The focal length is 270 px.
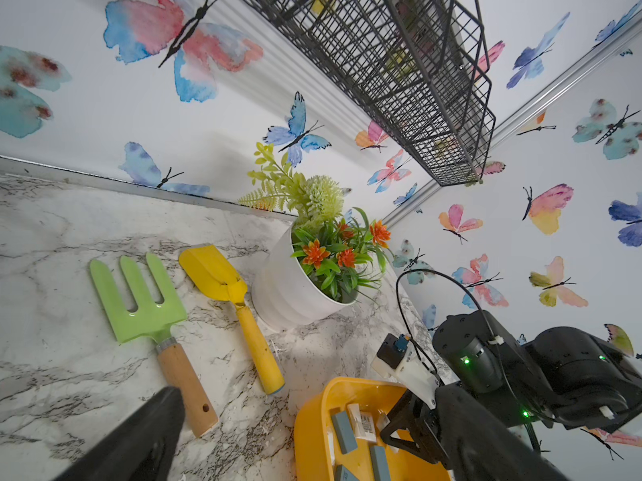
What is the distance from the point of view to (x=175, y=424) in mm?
90

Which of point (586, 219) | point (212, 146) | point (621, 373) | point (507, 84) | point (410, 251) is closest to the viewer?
point (621, 373)

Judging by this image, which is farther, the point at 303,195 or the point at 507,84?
the point at 507,84

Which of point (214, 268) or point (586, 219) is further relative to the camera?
point (586, 219)

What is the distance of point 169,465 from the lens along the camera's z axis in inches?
3.38

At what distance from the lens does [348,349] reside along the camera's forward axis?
0.493 m

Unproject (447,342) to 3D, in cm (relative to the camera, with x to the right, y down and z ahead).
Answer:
(13.8, 10.5, 30.1)

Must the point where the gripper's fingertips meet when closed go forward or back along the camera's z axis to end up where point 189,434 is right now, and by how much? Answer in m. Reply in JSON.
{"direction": "forward", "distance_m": 0.151}

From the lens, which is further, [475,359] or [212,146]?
[212,146]

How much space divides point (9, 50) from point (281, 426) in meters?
0.434

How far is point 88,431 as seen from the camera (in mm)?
199

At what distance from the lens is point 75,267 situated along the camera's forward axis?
0.828 feet

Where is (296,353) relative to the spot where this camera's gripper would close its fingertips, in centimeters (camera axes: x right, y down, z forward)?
(-3.3, 10.5, 30.2)

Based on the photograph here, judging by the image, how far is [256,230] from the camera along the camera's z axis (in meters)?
0.489

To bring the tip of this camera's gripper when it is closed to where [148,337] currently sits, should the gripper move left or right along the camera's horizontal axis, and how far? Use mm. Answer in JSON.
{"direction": "left", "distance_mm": 171}

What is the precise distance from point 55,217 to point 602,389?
21.18 inches

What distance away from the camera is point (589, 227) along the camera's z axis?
2.254 ft

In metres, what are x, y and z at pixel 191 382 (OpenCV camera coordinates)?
(-0.123, 0.126, 0.250)

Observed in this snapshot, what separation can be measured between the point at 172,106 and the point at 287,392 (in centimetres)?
36.7

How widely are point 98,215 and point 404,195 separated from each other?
80.1 cm

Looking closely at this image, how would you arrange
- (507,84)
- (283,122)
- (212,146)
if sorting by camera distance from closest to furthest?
(212,146)
(283,122)
(507,84)

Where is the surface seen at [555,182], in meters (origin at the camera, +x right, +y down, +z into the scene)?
(0.610, -0.142, 0.733)

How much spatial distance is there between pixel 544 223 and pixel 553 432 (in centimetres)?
49.8

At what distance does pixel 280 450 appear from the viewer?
0.301 meters

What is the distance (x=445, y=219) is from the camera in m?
0.881

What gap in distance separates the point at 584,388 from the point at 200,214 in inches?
18.96

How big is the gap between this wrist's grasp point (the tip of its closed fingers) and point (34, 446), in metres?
0.227
